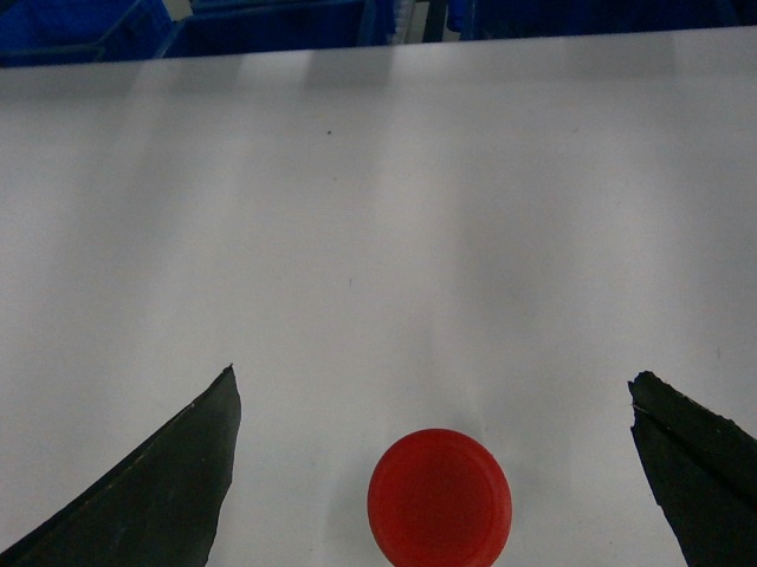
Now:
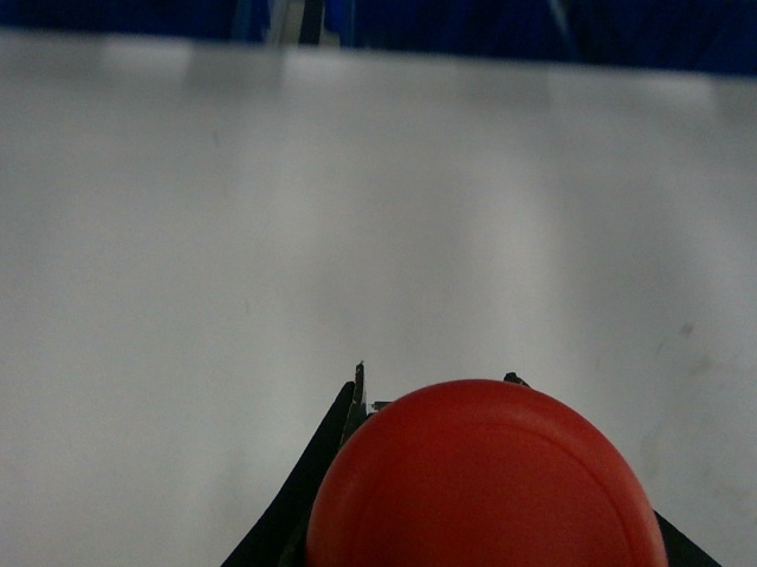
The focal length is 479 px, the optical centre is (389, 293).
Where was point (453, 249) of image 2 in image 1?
[557, 229]
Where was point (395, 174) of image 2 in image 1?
[498, 156]
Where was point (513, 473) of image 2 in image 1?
on the gripper
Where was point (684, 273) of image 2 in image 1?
out of view
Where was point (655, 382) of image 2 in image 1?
out of view
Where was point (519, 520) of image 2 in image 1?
on the gripper
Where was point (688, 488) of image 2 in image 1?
out of view
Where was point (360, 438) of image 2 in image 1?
on the gripper
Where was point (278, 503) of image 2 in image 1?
on the gripper
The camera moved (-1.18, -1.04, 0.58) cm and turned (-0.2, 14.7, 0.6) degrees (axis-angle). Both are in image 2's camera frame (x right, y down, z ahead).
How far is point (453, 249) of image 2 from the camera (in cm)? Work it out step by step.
In image 1: (557, 229)
Lens distortion: small
Without the rotation = (557, 229) rotated by (0.2, -14.7, -0.6) degrees = (427, 230)
Parallax in x = 427 - 453 = -26 px
Pixels from centre = 427 - 389 = 38 px
Depth = (focal length * move right - pixels from centre * move ahead) / parallax = (479 * (-1.18) - 38 * 0.58) / (-26) = (-565.22 - 22.04) / (-26) = -587.26 / (-26) = 22.6 cm
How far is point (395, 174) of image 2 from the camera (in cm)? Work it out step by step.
In image 1: (498, 156)
Lens distortion: small
Without the rotation = (498, 156) rotated by (0.2, -14.7, -0.6) degrees = (372, 157)
Parallax in x = 372 - 395 = -23 px
Pixels from centre = 372 - 389 = -17 px
Depth = (focal length * move right - pixels from centre * move ahead) / parallax = (479 * (-1.18) - (-17) * 0.58) / (-23) = (-565.22 - (-9.86)) / (-23) = -555.36 / (-23) = 24.1 cm
